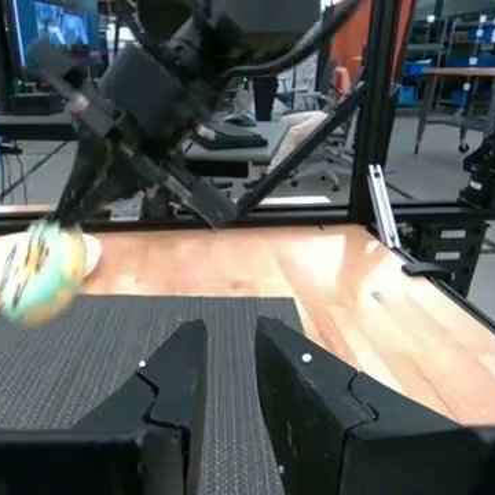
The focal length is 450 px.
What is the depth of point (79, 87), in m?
0.304
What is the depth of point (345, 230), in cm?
76.7
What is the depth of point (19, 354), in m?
0.453
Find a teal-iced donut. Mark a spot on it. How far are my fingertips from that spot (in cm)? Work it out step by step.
Where the fingertips would meet: pixel (226, 330), depth ~ 11.0 cm
Teal-iced donut: pixel (41, 281), depth ~ 30.4 cm
Forward = object depth - fingertip depth = 30.4 - 11.0 = 19.4 cm
Right of the fingertips ~ -10.8 cm
Down from the fingertips ~ 0.1 cm
Straight-line distance = sqrt(forward**2 + right**2 + down**2) = sqrt(19.4**2 + (-10.8)**2 + 0.1**2) = 22.2 cm
